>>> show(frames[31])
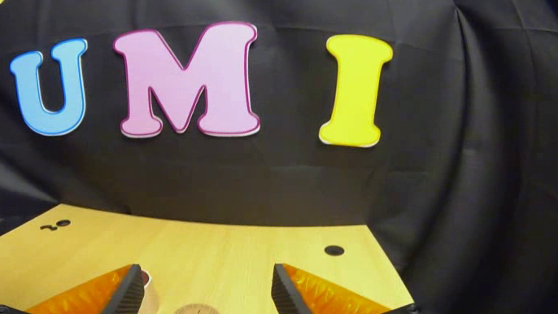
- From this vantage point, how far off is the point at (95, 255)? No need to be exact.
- 48 centimetres
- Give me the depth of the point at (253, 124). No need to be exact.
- 62 centimetres
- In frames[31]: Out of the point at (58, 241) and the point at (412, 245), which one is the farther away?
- the point at (412, 245)
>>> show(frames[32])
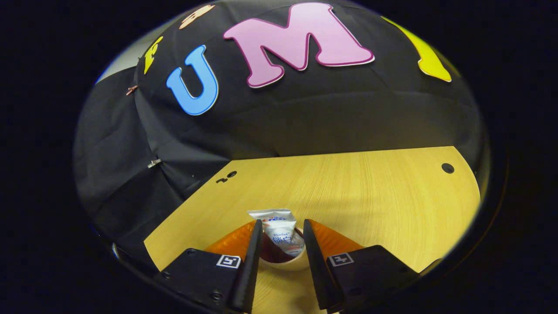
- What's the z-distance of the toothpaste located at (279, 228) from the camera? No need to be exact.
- 14 centimetres
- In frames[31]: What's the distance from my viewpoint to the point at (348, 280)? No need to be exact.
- 47 centimetres
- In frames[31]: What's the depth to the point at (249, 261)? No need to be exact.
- 55 centimetres
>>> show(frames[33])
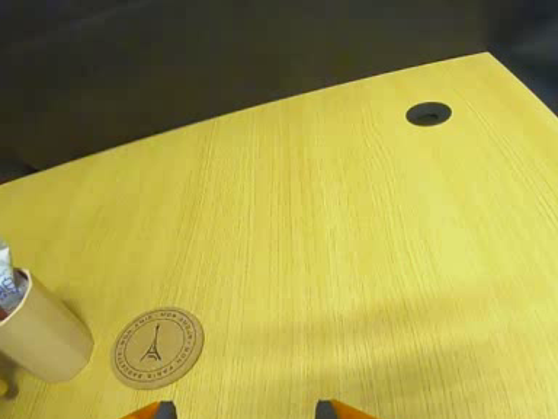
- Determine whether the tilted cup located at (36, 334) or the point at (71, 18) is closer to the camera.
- the tilted cup located at (36, 334)
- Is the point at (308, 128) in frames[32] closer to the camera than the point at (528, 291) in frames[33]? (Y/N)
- N
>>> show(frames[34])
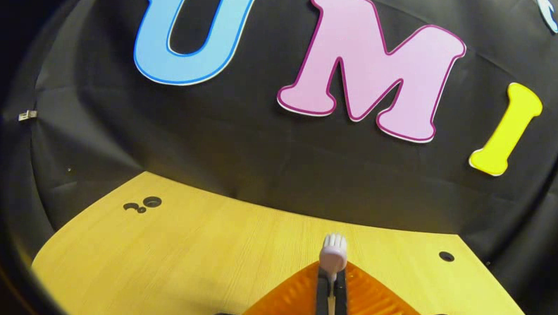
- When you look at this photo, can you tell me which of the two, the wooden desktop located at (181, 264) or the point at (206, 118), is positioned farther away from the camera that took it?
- the point at (206, 118)
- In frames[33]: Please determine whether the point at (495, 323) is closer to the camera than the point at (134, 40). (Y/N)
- Y
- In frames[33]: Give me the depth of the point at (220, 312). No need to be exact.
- 37 centimetres
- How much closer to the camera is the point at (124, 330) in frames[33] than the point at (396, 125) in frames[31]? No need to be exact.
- 24 centimetres
